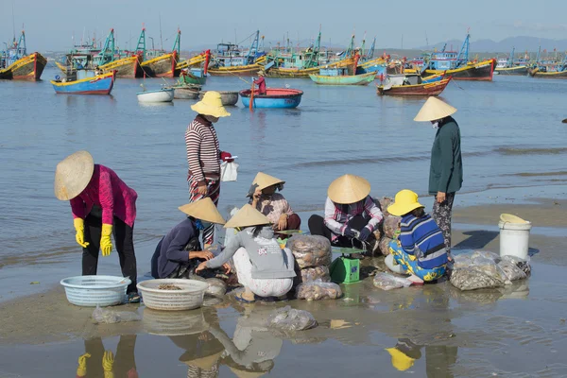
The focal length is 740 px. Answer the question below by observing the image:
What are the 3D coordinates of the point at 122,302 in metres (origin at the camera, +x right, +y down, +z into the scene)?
(-1.24, 0.87, 5.67)

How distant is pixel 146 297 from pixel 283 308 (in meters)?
1.03

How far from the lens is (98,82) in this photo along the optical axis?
4966 cm

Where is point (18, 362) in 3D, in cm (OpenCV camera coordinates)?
(-158, 103, 440)

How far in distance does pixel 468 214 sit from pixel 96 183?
601 centimetres

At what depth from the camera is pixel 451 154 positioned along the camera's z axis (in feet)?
22.8

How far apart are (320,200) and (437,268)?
579cm

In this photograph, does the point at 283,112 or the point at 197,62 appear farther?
the point at 197,62

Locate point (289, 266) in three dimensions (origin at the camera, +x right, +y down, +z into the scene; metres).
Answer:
(0.05, 0.61, 5.76)

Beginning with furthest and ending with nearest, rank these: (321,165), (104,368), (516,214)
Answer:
(321,165) → (516,214) → (104,368)

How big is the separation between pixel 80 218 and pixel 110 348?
1236mm

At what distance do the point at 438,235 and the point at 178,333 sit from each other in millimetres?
2453

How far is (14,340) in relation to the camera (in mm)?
4812

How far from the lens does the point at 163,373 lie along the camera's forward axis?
4.28 meters

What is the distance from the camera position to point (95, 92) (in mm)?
50250

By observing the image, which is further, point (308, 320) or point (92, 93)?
point (92, 93)

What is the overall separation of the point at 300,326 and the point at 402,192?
1834mm

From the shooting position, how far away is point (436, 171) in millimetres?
7012

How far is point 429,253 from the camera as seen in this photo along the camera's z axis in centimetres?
627

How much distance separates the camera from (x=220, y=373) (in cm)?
430

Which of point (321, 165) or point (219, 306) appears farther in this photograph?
point (321, 165)

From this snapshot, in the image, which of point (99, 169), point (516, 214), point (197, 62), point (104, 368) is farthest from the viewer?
point (197, 62)

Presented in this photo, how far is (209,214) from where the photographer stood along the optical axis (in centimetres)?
609
